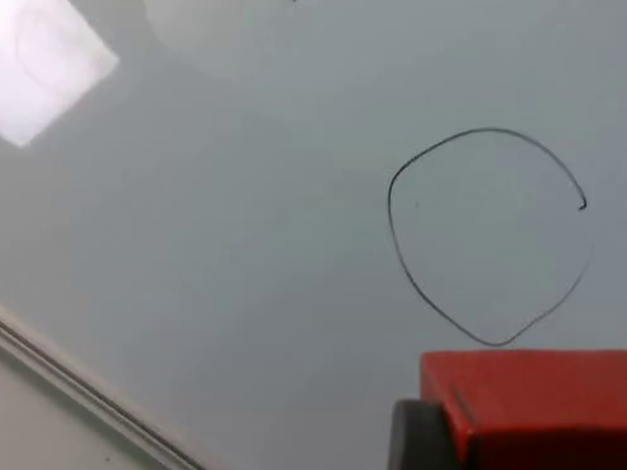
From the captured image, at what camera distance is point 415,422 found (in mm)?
106

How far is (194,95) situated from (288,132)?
0.192 ft

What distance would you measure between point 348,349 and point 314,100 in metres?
0.145

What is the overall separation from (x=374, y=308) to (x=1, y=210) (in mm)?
202

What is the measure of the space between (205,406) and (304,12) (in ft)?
0.778

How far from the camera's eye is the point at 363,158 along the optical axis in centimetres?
41.9

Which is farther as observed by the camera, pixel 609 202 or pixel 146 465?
pixel 609 202

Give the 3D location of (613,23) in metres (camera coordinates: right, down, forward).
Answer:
(0.175, -0.124, 0.457)

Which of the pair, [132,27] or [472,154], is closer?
[472,154]

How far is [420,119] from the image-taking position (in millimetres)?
429

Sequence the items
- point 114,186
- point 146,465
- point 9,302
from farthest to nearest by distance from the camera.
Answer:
point 114,186
point 9,302
point 146,465

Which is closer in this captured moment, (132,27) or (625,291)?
(625,291)

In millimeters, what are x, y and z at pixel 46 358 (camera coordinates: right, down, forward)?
(-131, 60, 377)

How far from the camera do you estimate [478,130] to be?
426 mm

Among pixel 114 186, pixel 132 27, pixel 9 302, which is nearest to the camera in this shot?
pixel 9 302

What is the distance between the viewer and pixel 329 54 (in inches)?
17.58

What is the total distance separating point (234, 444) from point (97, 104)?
204mm

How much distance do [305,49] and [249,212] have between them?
0.354 ft

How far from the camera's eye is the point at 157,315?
38.5 centimetres

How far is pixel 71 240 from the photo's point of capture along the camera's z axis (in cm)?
40.0

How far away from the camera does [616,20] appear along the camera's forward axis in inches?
18.03

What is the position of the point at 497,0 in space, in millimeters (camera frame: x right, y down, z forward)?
(109, -139, 463)

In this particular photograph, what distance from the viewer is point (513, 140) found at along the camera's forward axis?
0.424 metres
